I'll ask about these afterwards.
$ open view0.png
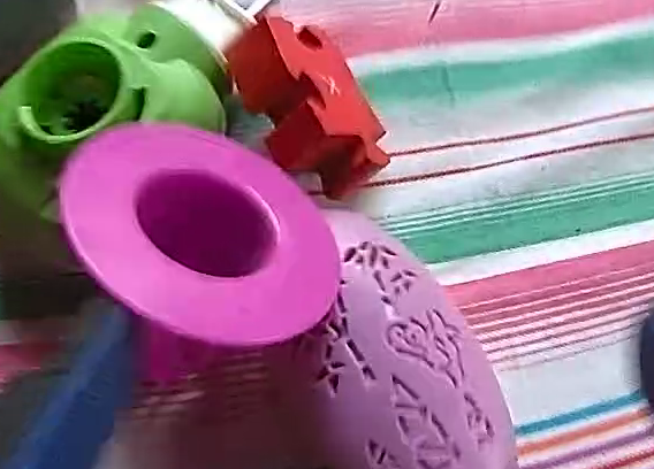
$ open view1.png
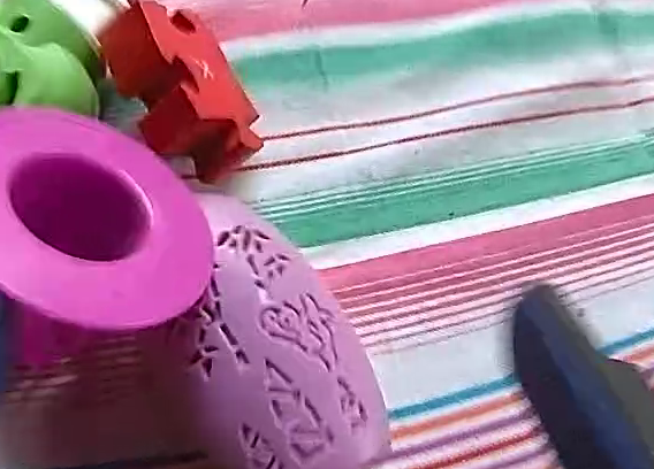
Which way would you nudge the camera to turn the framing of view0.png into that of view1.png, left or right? Right.
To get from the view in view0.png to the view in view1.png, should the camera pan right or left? Right.
